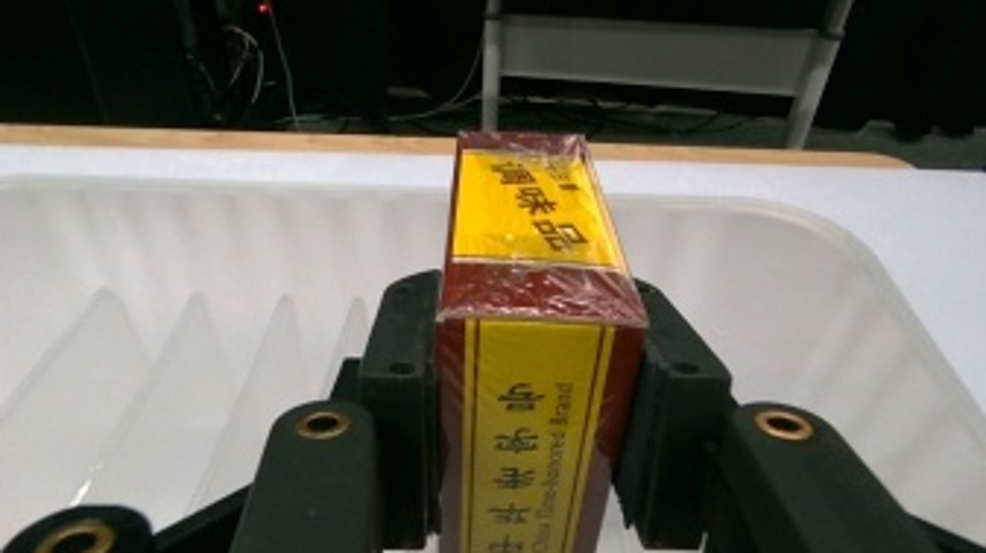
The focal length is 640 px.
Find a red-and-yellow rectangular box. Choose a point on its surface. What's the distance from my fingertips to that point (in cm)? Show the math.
Where the fingertips would meet: at (511, 338), depth ≈ 11.2 cm
Red-and-yellow rectangular box: at (542, 320), depth ≈ 7.6 cm
Forward = object depth - fingertip depth = 7.6 - 11.2 = -3.6 cm
Right of the fingertips ≈ 0.1 cm
Down from the fingertips ≈ -0.4 cm
Straight-line distance = √(forward² + right² + down²) = √((-3.6)² + 0.1² + (-0.4)²) = 3.6 cm
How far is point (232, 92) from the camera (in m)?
1.745
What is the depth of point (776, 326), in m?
0.169
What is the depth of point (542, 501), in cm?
9.1
